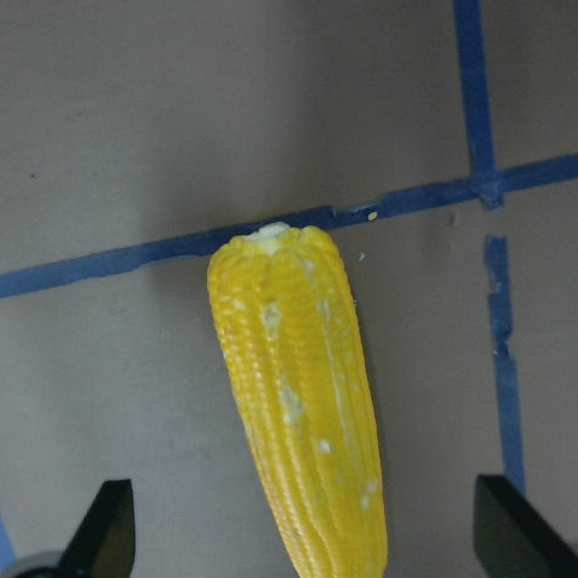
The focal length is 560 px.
tip-to-corn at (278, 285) offset - 5 millimeters to the left, then 56 millimeters up, then 31 millimeters forward
